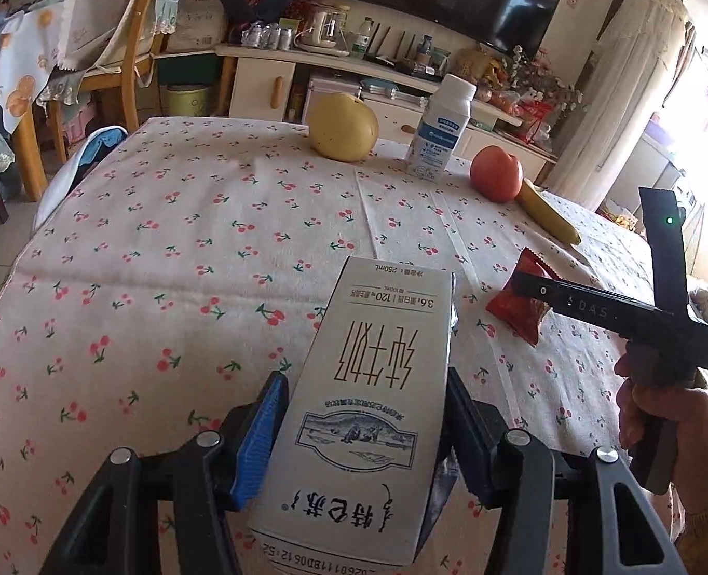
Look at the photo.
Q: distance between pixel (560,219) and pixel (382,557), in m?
0.445 m.

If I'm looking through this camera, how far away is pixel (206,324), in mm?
169 mm.

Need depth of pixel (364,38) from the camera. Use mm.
1139 mm.

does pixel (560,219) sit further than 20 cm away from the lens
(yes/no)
Yes.

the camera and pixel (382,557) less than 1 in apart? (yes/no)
No.

